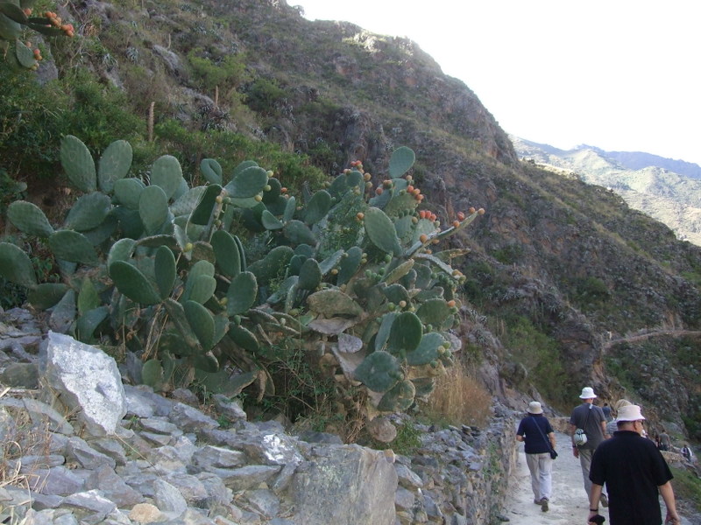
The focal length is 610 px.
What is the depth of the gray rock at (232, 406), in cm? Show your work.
Edges: (212, 397), (246, 419)
Actual size ≈ 22.6 cm
Apparent size = √((246 − 212)² + (419 − 397)²) = 40 px
Depth = focal length × actual size / apparent size = 610 × 22.6 / 40 = 344.6 cm
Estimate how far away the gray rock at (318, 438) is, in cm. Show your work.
Edges: (299, 435), (341, 439)
Actual size ≈ 25.6 cm
Apparent size = √((341 − 299)² + (439 − 435)²) = 42 px
Depth = focal length × actual size / apparent size = 610 × 25.6 / 42 = 371.8 cm
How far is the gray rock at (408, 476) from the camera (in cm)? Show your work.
Edges: (394, 465), (422, 487)
Actual size ≈ 21.5 cm
Apparent size = √((422 − 394)² + (487 − 465)²) = 36 px
Depth = focal length × actual size / apparent size = 610 × 21.5 / 36 = 364.3 cm
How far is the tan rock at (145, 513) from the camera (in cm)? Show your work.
Edges: (128, 514), (162, 513)
Actual size ≈ 10.9 cm
Apparent size = √((162 − 128)² + (514 − 513)²) = 34 px
Depth = focal length × actual size / apparent size = 610 × 10.9 / 34 = 195.6 cm
